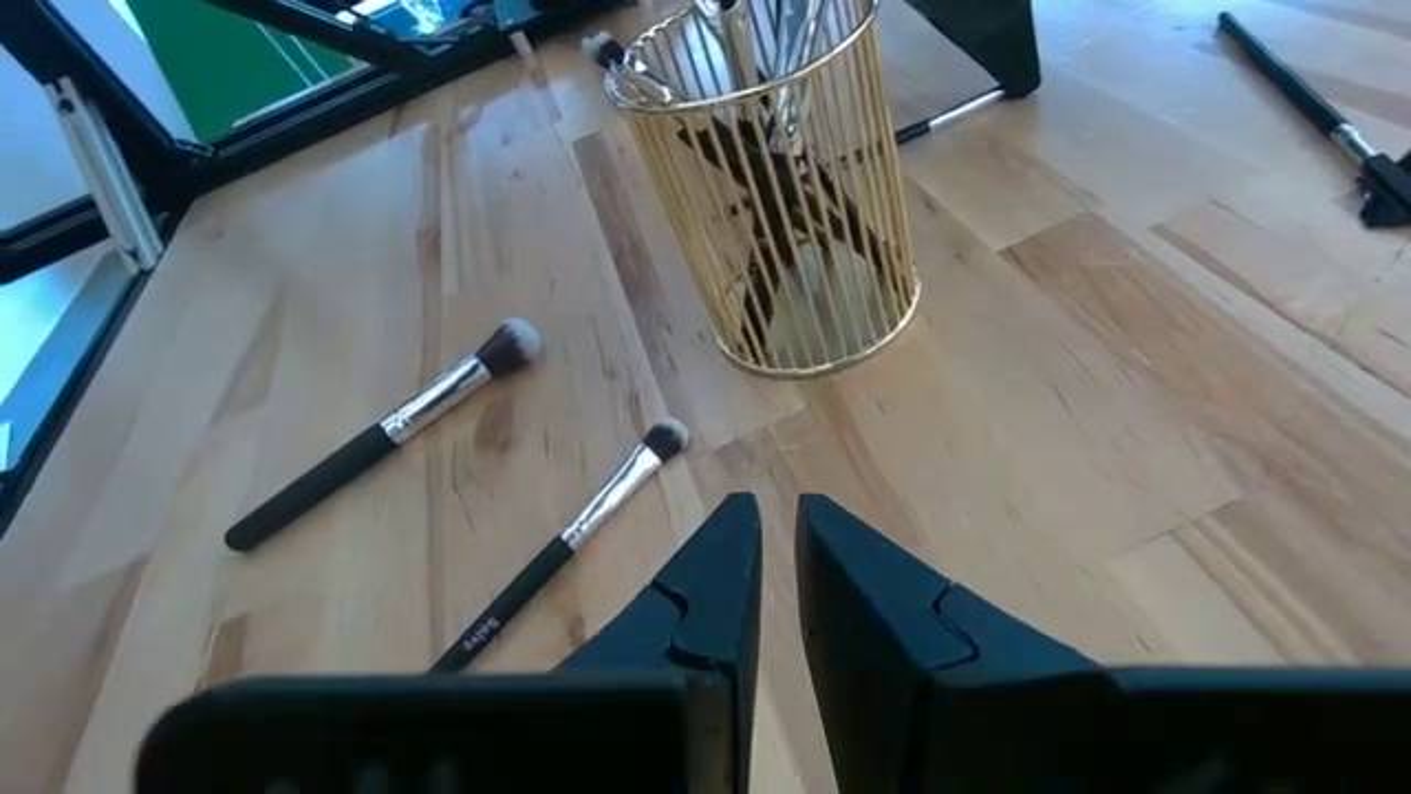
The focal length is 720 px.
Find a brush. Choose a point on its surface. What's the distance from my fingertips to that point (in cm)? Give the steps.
Where the fingertips would meet: pixel (786, 523), depth ≈ 10.9 cm
Brush: pixel (512, 349), depth ≈ 29.9 cm
Ahead = object depth − fingertip depth = 29.9 − 10.9 = 19.0 cm
Right of the fingertips ≈ -9.6 cm
Down from the fingertips ≈ -4.0 cm
Total distance = √(ahead² + right² + down²) = √(19.0² + (-9.6)² + (-4.0)²) = 21.7 cm
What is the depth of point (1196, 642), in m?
0.16
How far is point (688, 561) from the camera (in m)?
0.08
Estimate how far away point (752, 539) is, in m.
0.09
